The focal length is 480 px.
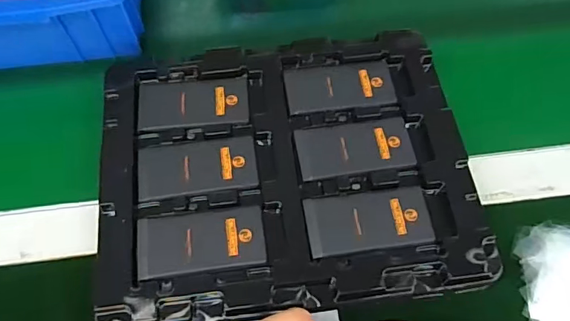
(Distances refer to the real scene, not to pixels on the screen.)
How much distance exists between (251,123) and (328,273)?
0.440 ft

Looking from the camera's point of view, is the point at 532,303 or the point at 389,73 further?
the point at 389,73

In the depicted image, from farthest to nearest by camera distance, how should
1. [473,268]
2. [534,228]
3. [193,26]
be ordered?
[193,26] → [534,228] → [473,268]

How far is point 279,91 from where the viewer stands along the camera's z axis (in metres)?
0.394

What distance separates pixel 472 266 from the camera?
1.089 ft

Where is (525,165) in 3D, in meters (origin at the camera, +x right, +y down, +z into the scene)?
(0.199, 0.004, 0.395)

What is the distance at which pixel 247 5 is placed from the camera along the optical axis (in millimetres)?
490

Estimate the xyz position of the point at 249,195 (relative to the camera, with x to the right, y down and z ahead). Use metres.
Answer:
(-0.027, 0.026, 0.355)

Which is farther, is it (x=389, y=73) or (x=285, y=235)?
(x=389, y=73)

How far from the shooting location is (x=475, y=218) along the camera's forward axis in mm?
351

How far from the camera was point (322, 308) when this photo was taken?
32.1 cm

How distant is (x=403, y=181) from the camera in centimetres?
36.1

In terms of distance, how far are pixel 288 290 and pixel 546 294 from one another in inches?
7.76

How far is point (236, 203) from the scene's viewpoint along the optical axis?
353 mm

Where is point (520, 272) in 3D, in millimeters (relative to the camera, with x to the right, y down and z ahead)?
(180, 86, 364)

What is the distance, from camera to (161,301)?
0.317 m

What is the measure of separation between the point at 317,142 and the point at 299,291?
11.6 centimetres

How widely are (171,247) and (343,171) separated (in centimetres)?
13.9

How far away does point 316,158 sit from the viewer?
369 millimetres

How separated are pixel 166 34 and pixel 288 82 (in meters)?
0.146

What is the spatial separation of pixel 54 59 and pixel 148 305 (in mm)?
262

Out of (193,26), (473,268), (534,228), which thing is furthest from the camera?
(193,26)

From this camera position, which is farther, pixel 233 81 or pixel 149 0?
pixel 149 0
